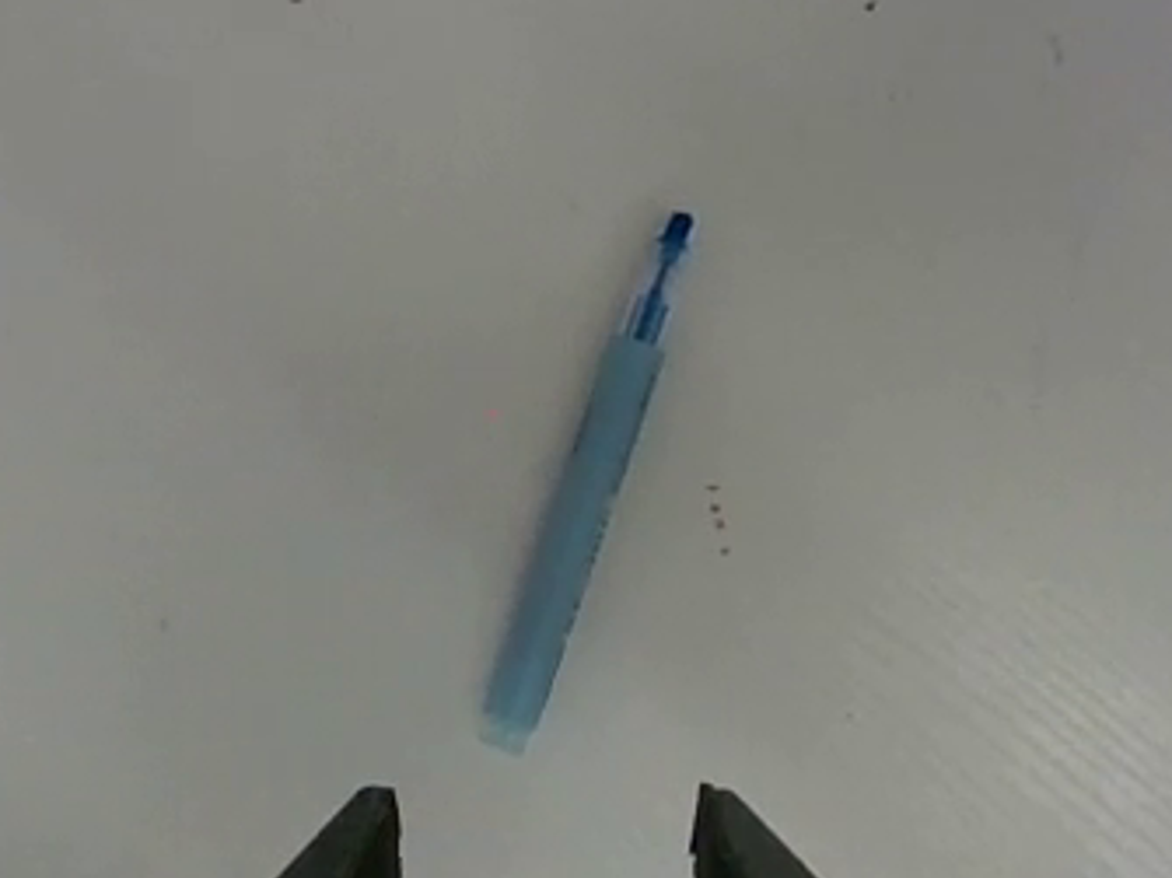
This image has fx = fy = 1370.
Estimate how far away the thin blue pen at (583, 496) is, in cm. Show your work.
True size ≈ 10.8 cm
Edge pixels: (498, 746), (681, 214)
Size in pixels = √((681 - 498)² + (746 - 214)²) = 563 px
Distance from the camera = focal length · true size / size in pixels = 1370 · 10.8 / 563 = 26.3 cm
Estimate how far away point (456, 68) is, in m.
0.267
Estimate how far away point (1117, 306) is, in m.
0.256
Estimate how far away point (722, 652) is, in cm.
26.5
